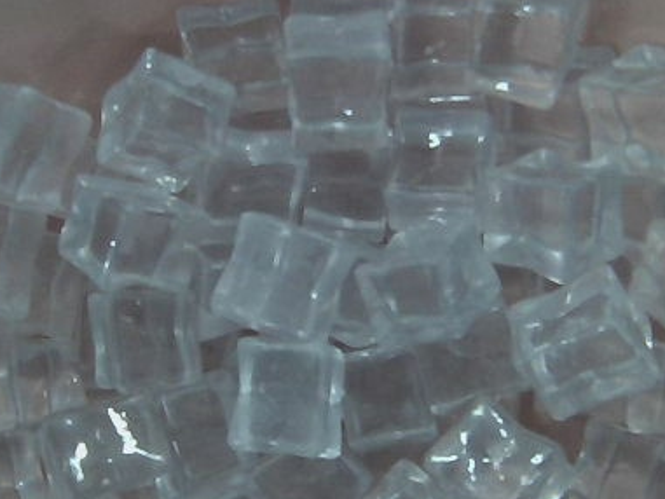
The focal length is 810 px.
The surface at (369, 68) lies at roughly 18.1 cm from the camera.
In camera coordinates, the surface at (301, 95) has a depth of 18.2 cm.
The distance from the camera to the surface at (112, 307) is 17.6 cm.
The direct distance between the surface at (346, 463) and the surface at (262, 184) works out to 6.5 cm.
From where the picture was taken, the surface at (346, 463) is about 17.5 cm away.
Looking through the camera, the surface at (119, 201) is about 17.5 cm away.
